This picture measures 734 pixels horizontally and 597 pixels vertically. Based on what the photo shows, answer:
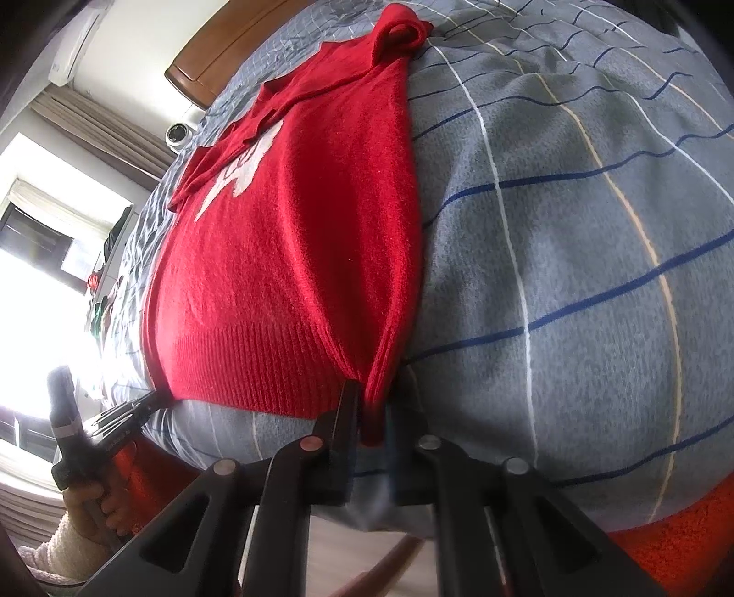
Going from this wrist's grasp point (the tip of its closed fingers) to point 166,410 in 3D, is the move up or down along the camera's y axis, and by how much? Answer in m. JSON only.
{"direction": "down", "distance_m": 0.057}

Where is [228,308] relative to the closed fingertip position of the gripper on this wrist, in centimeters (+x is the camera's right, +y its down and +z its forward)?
(-8.4, -4.0, 2.0)

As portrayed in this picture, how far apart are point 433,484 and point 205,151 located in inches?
20.46

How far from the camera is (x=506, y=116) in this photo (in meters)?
0.091

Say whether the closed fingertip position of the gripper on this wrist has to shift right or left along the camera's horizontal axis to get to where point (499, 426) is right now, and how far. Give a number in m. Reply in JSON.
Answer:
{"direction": "right", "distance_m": 0.039}

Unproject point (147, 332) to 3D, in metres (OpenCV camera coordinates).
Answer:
(-0.242, 0.020, 0.236)

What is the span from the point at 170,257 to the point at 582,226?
1.128 ft

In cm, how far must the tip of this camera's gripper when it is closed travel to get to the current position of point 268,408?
5.3

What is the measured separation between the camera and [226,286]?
15.5 centimetres

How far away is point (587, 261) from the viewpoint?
6.7 cm

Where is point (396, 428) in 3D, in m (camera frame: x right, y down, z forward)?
(0.008, 0.035, 0.083)

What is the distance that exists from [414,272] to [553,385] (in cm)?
6.1

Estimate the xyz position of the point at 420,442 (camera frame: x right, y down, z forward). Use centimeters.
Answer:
(1.4, 3.7, 7.5)

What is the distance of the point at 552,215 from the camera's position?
7.6 centimetres

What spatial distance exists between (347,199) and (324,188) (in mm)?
18

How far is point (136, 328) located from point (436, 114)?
0.421 m

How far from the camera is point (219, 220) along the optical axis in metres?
0.194

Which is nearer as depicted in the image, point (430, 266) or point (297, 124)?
point (430, 266)

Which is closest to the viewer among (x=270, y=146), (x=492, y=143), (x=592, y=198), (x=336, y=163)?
(x=592, y=198)

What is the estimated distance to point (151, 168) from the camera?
63.76 inches

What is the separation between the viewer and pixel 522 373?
0.248 feet

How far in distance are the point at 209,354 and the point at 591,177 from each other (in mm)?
213

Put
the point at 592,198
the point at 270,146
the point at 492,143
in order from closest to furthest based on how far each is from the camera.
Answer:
the point at 592,198 → the point at 492,143 → the point at 270,146

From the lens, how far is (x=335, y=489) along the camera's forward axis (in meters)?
0.063

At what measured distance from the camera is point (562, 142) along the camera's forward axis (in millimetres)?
78

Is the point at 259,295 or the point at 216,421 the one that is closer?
the point at 259,295
